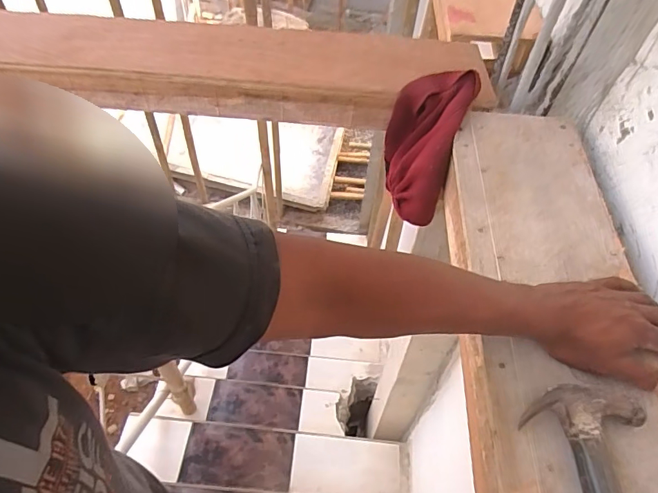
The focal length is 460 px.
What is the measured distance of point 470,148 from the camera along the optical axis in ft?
2.082

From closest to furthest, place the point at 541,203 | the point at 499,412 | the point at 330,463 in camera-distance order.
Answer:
the point at 499,412 → the point at 541,203 → the point at 330,463

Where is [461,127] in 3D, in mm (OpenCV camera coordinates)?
(192, -173, 661)

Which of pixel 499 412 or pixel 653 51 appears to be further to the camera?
pixel 653 51

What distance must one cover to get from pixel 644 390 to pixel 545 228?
0.203m

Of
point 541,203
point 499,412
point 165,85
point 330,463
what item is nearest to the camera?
point 499,412

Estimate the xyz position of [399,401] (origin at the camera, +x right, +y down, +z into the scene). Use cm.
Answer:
(25.2, 55.4, 164.3)

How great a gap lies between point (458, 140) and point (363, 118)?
163 mm

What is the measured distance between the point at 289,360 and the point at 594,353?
2.074m

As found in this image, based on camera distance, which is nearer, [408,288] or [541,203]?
[408,288]

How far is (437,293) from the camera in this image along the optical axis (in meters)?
0.362

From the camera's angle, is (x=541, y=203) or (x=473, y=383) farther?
(x=541, y=203)

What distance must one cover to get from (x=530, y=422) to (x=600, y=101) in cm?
52.7

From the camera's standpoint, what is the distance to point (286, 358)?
93.56 inches

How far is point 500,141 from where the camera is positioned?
655 mm

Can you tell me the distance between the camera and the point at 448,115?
2.228ft

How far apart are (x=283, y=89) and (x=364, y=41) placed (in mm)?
203

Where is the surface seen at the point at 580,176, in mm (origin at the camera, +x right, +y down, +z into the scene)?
(334, -93, 610)

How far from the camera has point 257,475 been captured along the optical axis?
1646 mm

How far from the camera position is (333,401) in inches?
79.31

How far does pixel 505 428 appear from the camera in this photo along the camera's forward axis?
39.6 centimetres

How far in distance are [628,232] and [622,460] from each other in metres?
0.325

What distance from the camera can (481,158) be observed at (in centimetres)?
62.1
